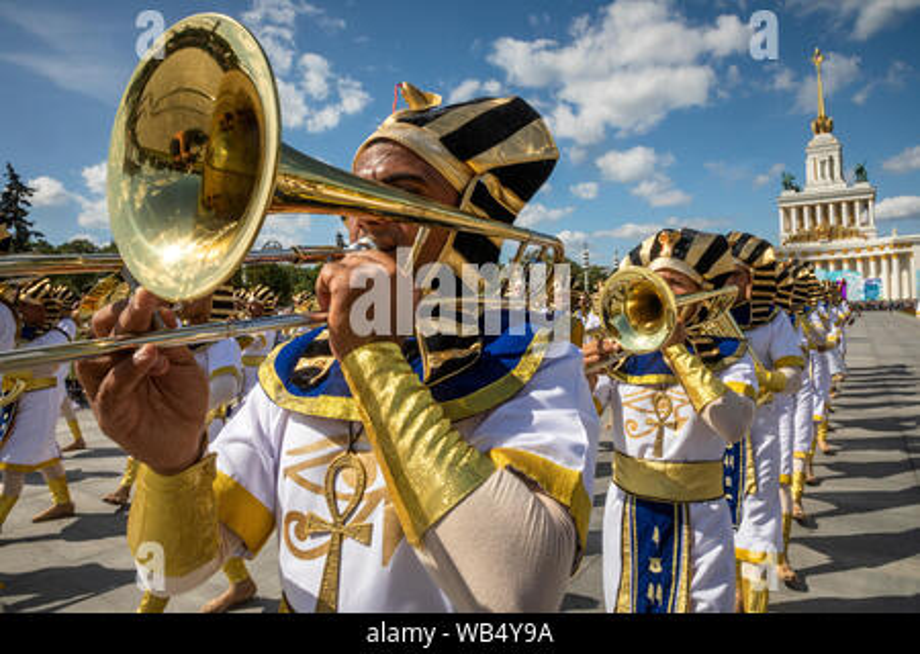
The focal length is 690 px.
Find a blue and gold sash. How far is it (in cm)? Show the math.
Position in the image: (438, 370)
Endpoints: (260, 383), (540, 362)
Span in pixels = sqrt((540 - 260)^2 + (383 - 362)^2) = 281 px
Actual span ≈ 38.6 cm
Depth = focal length * actual span / span in pixels = 690 * 38.6 / 281 = 94.8 cm
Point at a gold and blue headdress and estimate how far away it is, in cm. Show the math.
Position in the image: (475, 158)
Endpoints: (403, 82), (522, 209)
Span in pixels = sqrt((522 - 403)^2 + (209 - 82)^2) = 174 px
Actual span ≈ 26.1 cm
Depth = focal length * actual span / span in pixels = 690 * 26.1 / 174 = 103.5 cm
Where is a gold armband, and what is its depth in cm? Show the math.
Position in the image: (411, 438)
Endpoints: (364, 346), (446, 511)
Span in pixels = sqrt((446 - 364)^2 + (511 - 346)^2) = 184 px
Actual span ≈ 20.4 cm
Depth = focal length * actual span / span in pixels = 690 * 20.4 / 184 = 76.5 cm
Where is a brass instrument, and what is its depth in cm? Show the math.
Position in the image: (653, 311)
Endpoints: (593, 330), (737, 293)
Span in pixels = sqrt((737 - 593)^2 + (330 - 293)^2) = 149 px
Actual span ≈ 40.3 cm
Depth = focal length * actual span / span in pixels = 690 * 40.3 / 149 = 186.6 cm
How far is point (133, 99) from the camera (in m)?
0.87
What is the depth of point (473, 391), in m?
0.90
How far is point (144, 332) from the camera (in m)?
0.83
